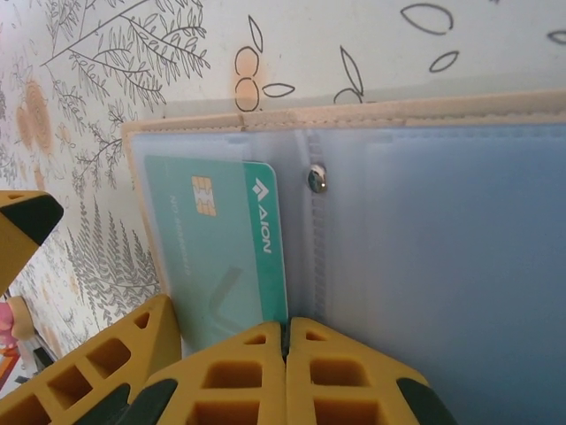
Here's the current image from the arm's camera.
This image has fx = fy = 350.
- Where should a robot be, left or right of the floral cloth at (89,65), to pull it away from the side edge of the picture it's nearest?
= right
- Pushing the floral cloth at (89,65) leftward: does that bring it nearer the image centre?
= no
